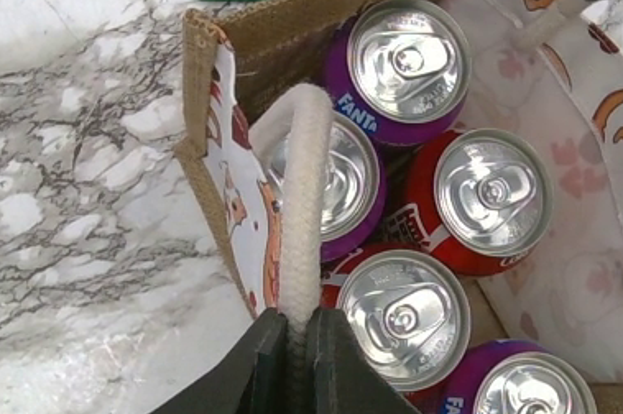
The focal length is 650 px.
So how far away from us is the red Coca-Cola can @ (x=474, y=202) in this picture?
approximately 26.1 centimetres
What's the distance to the purple can @ (x=396, y=74) from the camera position?
approximately 26.4 centimetres
Before the grasp: does the purple can @ (x=396, y=74) fit within a 5 centimetres grip aperture?
no
Test: the red Coca-Cola can @ (x=474, y=202) width greater than 10 centimetres?
no
